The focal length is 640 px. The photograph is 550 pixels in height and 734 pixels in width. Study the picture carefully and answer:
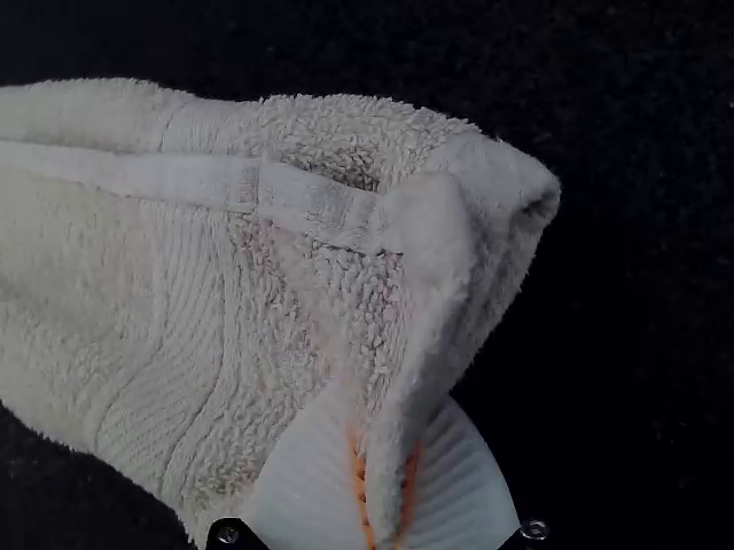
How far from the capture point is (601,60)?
0.341ft

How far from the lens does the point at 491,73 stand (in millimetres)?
114

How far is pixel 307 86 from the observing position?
5.24 inches

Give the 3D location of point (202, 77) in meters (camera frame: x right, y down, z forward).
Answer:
(-0.045, -0.054, 0.150)

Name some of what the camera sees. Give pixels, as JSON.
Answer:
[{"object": "towel", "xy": [172, 332]}]

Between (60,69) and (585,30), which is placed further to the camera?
(60,69)

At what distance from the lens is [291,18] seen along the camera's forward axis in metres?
0.138

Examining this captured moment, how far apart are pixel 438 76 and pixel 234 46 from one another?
5.8cm

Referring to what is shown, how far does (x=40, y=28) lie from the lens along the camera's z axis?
0.673 feet

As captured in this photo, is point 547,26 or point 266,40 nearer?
point 547,26

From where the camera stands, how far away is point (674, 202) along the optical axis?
0.096 meters

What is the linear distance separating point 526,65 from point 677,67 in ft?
0.098

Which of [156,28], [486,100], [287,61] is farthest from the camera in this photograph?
[156,28]

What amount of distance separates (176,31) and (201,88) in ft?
0.086

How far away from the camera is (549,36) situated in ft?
0.358

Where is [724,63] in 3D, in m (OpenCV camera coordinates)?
(0.065, -0.041, 0.093)

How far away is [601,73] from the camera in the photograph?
104 millimetres
